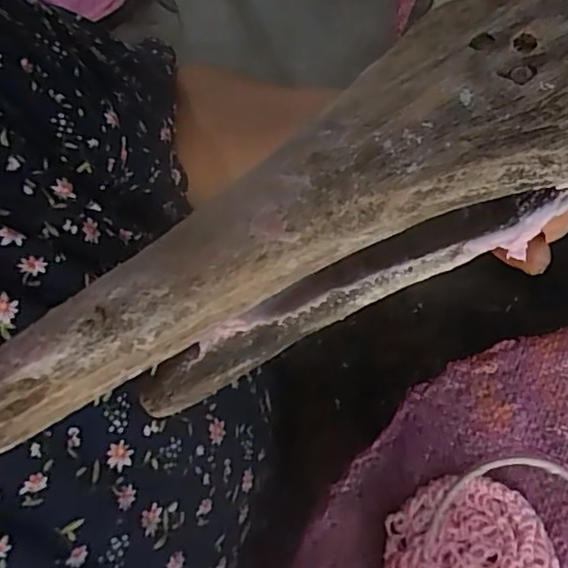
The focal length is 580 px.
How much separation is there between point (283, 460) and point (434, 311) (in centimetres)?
17.5

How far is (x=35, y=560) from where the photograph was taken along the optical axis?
23.1 cm

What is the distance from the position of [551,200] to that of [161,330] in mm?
109

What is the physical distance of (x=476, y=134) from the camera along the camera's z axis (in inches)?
5.40

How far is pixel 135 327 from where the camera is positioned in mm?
151

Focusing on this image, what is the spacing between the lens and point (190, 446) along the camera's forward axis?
27.1 cm

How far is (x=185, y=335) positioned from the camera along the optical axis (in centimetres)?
15.4

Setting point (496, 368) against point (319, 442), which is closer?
point (496, 368)

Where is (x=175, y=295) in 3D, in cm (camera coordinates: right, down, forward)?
(-2.5, 0.1, 15.0)

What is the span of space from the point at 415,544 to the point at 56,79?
257 millimetres

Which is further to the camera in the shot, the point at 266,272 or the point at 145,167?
the point at 145,167

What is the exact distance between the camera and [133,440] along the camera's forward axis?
0.253m

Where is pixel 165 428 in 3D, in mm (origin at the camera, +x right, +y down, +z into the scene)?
(-44, 54, 260)

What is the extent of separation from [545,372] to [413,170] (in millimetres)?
205

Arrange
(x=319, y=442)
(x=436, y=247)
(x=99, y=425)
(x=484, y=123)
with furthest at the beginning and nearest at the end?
(x=319, y=442)
(x=99, y=425)
(x=436, y=247)
(x=484, y=123)

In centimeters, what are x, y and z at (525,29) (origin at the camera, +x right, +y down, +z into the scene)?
(6.5, -6.9, 13.9)

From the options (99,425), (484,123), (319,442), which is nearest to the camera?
(484,123)

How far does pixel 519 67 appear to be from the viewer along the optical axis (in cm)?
13.7

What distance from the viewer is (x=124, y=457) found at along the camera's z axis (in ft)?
0.826

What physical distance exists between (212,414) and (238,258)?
0.148 m

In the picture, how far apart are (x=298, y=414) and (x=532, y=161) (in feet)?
1.374

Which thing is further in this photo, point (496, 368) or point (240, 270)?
point (496, 368)

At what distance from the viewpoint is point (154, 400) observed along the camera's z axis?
0.560 feet
